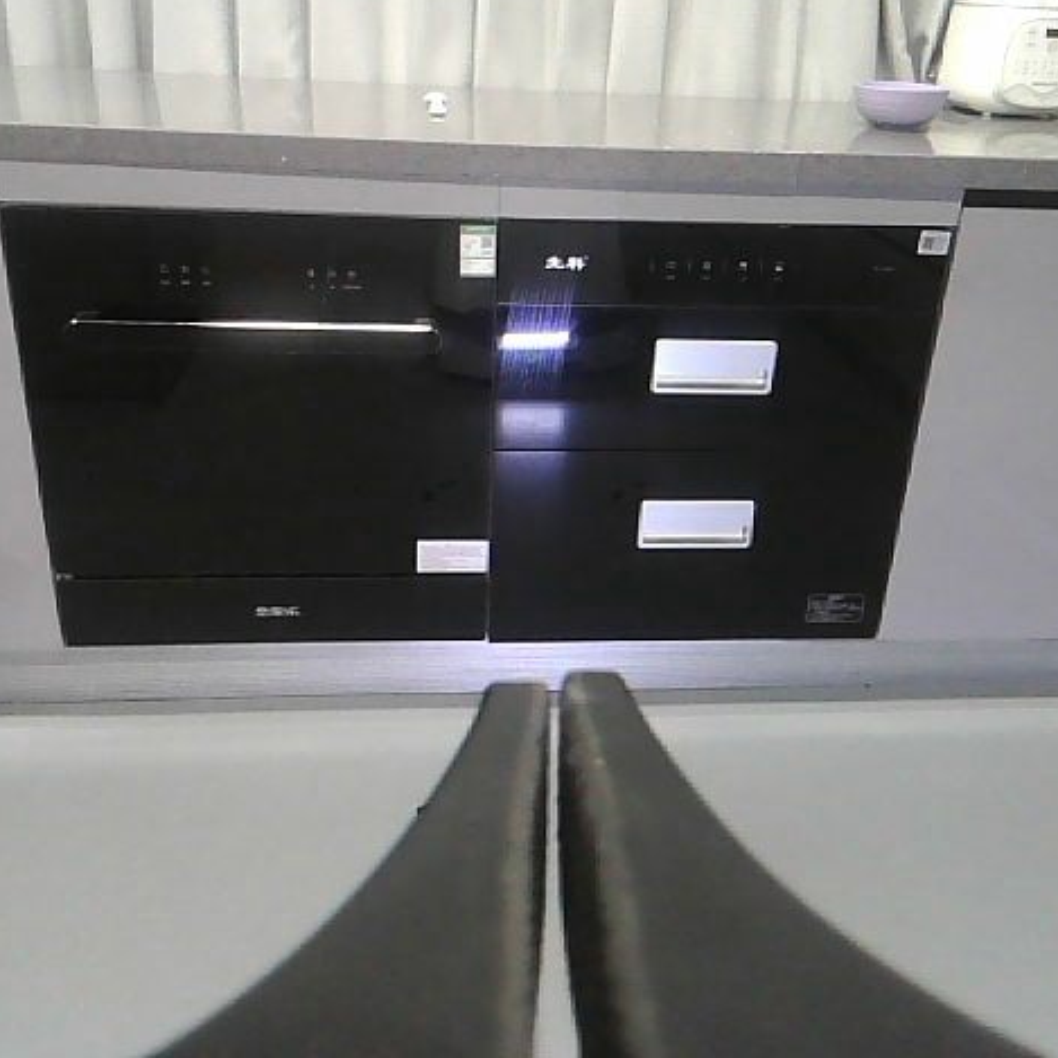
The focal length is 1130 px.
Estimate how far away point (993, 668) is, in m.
1.760
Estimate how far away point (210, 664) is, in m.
1.630
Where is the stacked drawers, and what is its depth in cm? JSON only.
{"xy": [707, 450], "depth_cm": 155.1}
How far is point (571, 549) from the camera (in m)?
1.601
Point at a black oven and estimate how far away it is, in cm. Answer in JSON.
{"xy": [258, 427], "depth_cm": 146.9}
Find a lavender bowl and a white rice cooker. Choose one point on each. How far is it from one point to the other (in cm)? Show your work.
Lavender bowl: at (903, 102), depth ≈ 156.5 cm
White rice cooker: at (1020, 43), depth ≈ 175.2 cm
Offset across the image ≈ 28.2 cm
Depth offset = 175.2 - 156.5 = 18.7 cm
Straight-line distance = sqrt(offset across the image^2 + depth offset^2) = sqrt(28.2^2 + 18.7^2) = 33.8 cm
